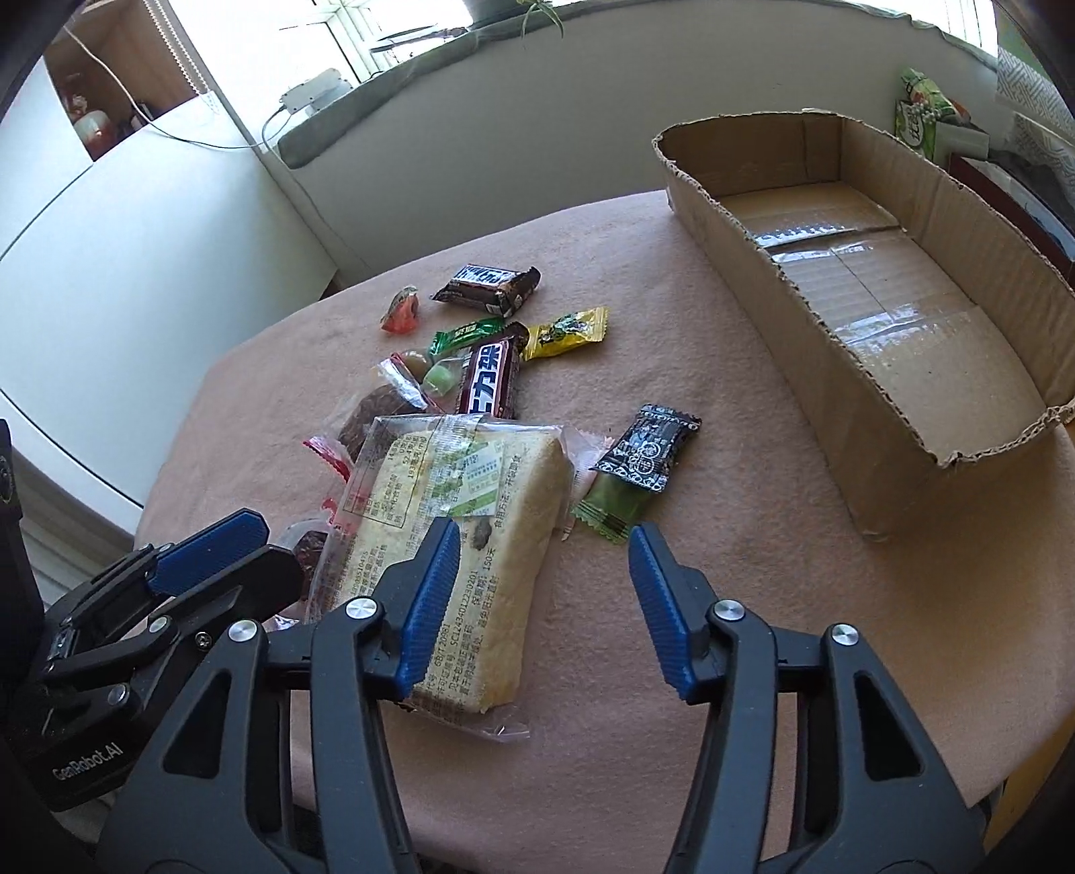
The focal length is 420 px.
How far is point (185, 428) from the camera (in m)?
0.37
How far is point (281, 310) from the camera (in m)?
0.62
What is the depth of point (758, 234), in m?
0.21
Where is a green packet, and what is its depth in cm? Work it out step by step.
Location: (464, 335)
Edges: (429, 348), (504, 319)
Apparent span = √((504 - 429)² + (348 - 319)²) = 80 px
Physical span ≈ 5.0 cm
Depth = focal length · physical span / apparent span = 420 · 5.0 / 80 = 26.2 cm
